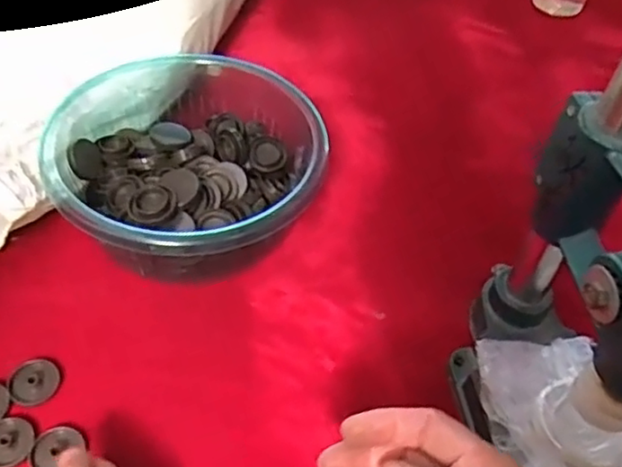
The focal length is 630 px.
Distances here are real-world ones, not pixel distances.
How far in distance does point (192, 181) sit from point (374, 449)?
0.235 m

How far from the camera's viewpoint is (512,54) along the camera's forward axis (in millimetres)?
787

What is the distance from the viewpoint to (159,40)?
23.54 inches

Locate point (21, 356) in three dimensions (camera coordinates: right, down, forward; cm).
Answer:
(-20.4, 8.6, 44.6)

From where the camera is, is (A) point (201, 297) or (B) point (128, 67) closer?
(A) point (201, 297)

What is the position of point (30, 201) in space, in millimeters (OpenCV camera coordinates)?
(-214, -24, 483)

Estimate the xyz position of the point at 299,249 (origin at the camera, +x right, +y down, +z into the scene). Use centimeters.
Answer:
(-1.0, 1.3, 54.1)

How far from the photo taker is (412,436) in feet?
1.073

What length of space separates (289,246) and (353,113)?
0.190 meters

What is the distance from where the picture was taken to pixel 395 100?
2.221ft

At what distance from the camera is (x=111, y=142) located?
0.537 meters

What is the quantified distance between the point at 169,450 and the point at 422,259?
261mm

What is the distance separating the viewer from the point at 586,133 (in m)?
0.349

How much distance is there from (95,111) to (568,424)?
437mm

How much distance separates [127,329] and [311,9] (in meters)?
0.493

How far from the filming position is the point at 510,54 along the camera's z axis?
78.6 centimetres

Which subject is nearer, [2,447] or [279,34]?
[2,447]

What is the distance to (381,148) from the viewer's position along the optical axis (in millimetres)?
628

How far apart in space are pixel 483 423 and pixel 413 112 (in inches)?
13.80

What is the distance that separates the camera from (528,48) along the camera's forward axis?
31.45 inches

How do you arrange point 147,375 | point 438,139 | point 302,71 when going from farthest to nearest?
point 302,71 → point 438,139 → point 147,375

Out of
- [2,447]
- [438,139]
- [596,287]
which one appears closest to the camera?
[596,287]

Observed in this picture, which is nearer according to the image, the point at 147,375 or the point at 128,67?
the point at 147,375
